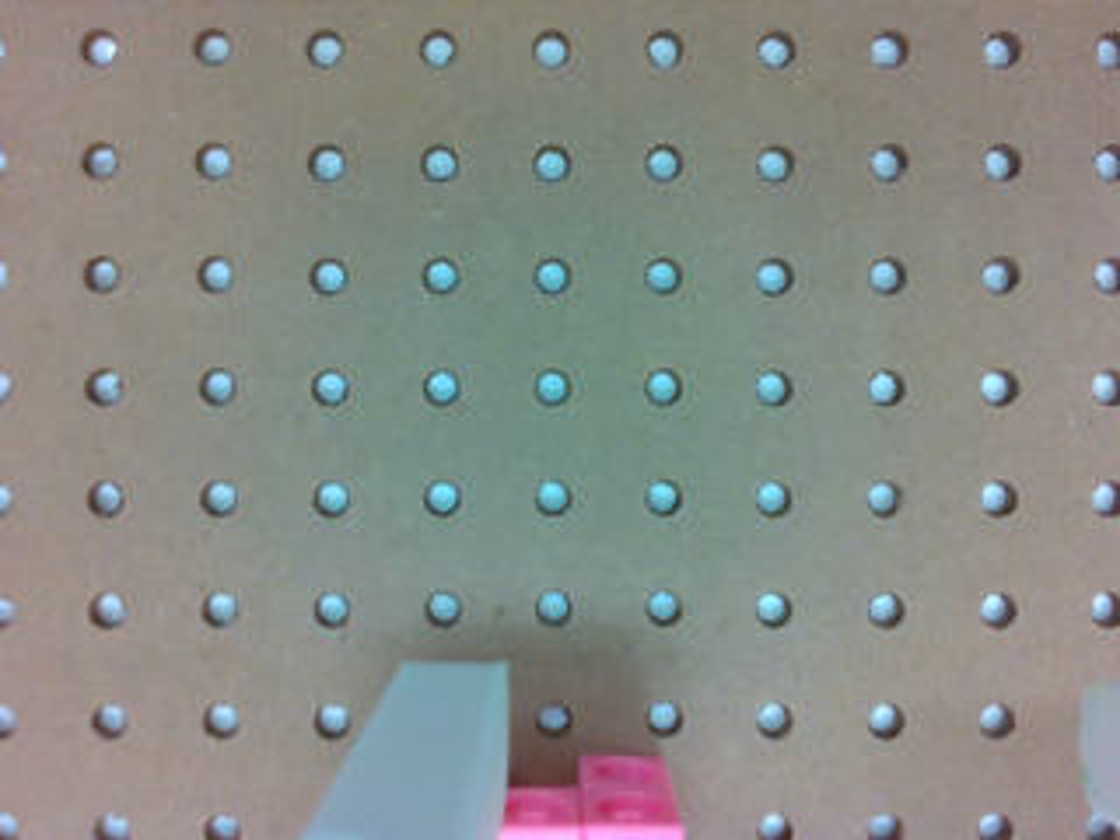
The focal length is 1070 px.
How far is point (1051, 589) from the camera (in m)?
0.247
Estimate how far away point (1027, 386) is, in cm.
24.5
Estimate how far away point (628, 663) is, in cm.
24.6
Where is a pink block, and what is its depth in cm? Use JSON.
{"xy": [628, 799], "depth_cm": 22.0}
